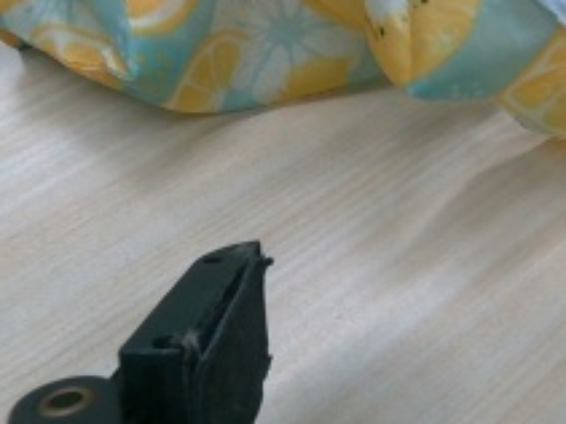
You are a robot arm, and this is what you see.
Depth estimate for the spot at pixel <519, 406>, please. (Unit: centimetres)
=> ~12.0 centimetres.
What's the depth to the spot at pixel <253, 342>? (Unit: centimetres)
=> ~9.3 centimetres.
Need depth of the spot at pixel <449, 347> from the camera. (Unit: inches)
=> ~5.1 inches.
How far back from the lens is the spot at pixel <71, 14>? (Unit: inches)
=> ~6.2 inches.
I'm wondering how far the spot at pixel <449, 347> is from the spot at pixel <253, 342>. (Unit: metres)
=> ~0.057 metres.
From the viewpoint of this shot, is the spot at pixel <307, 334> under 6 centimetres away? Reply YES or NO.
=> NO.
